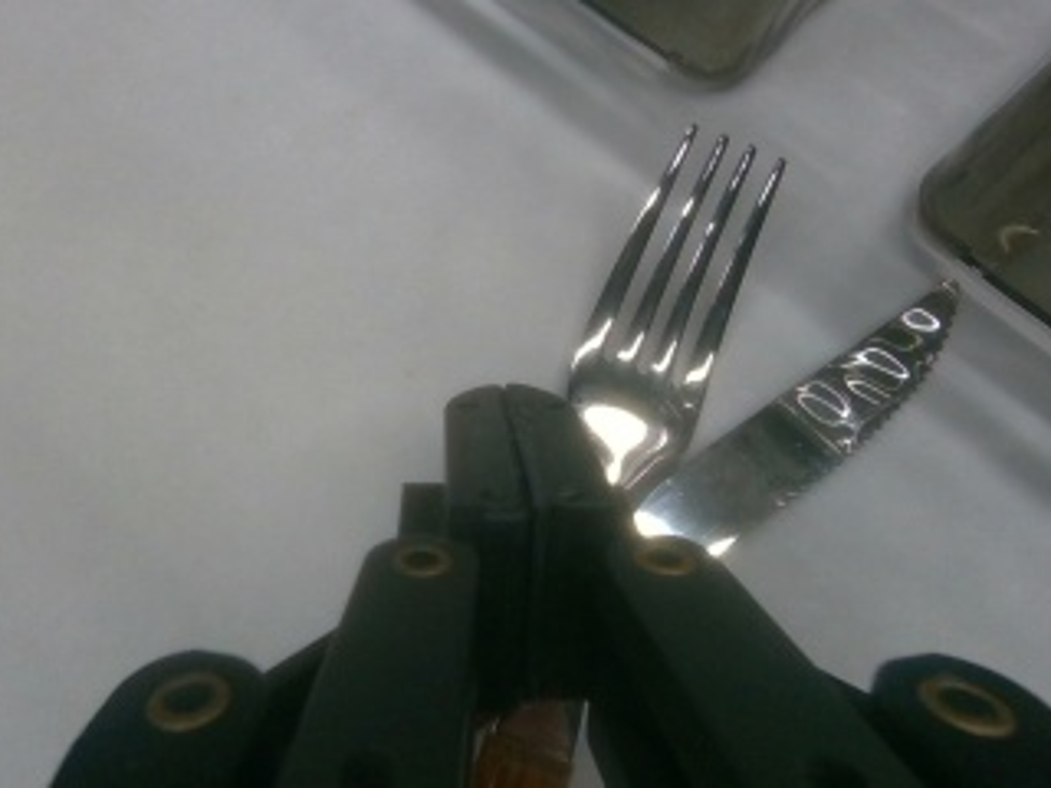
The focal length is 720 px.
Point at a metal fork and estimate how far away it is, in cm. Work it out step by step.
Position in the image: (645, 352)
Edges: (602, 293), (720, 334)
Size in pixels = sqrt((720 - 602)^2 + (334 - 293)^2) = 125 px
True size: about 2.3 cm
Distance = focal length * true size / size in pixels = 720 * 2.3 / 125 = 13.2 cm
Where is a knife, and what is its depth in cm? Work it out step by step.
Position in the image: (704, 500)
Edges: (787, 391), (835, 465)
Size in pixels = sqrt((835 - 787)^2 + (465 - 391)^2) = 88 px
True size: about 1.5 cm
Distance = focal length * true size / size in pixels = 720 * 1.5 / 88 = 12.3 cm
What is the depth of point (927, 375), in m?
0.13
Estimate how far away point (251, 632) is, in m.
0.12
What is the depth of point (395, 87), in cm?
15.2
